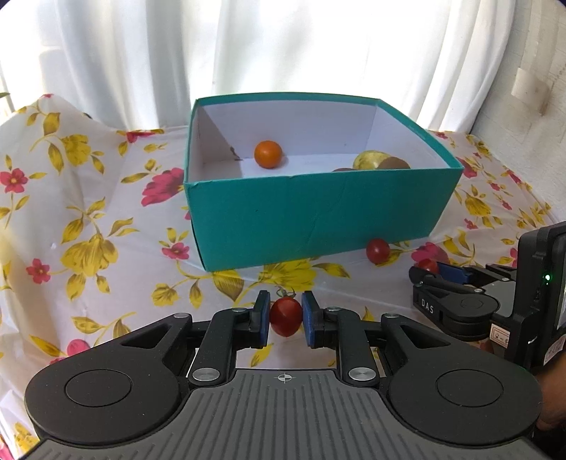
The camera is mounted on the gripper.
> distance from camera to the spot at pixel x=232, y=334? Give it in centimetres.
Estimated at 8 cm.
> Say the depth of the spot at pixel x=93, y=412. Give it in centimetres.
Estimated at 4 cm.
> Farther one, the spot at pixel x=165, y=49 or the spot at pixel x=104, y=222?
I'd go with the spot at pixel x=165, y=49.
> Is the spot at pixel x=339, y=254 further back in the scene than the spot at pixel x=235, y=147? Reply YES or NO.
NO.
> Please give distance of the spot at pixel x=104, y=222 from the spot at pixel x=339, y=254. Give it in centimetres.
approx 30 cm
